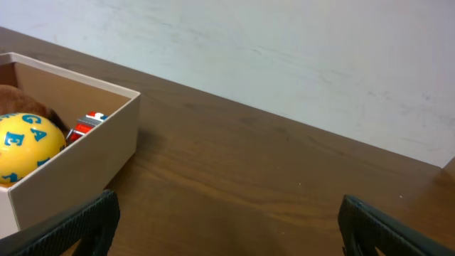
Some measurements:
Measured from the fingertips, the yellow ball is 19.2 cm away.
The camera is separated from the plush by 25.0 cm.
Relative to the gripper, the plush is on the left.
